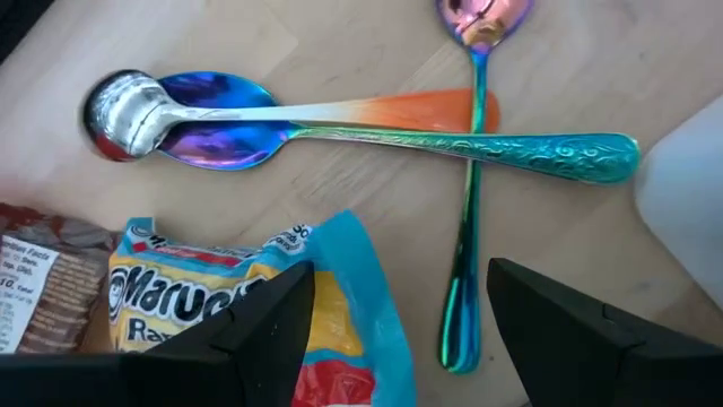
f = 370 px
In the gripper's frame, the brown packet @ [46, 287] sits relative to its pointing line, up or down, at 0.04 m down.
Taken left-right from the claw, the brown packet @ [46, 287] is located 0.16 m to the left.
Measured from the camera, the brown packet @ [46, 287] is 0.17 m away.
